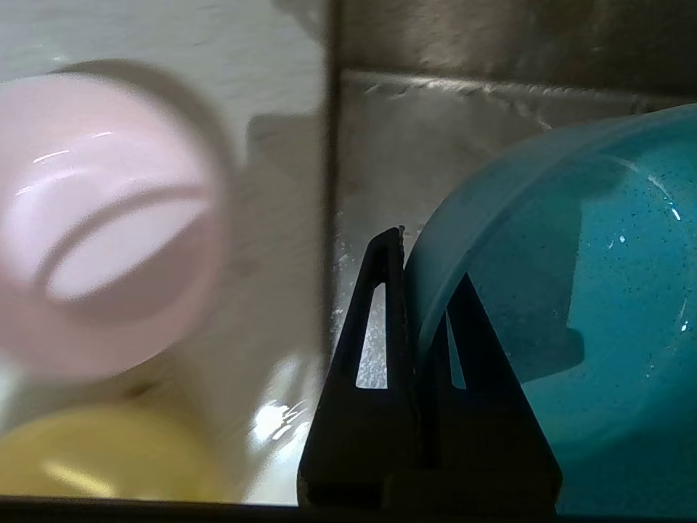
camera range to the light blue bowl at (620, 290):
15.3 centimeters.
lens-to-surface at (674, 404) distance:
15.4 centimeters.
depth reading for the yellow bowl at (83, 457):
22.9 centimeters.
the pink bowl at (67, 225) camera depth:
22.1 centimeters.
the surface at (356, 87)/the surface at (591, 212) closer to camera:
The surface at (591, 212).
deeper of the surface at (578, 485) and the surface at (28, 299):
The surface at (28, 299).
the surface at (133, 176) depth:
22.6 centimeters.
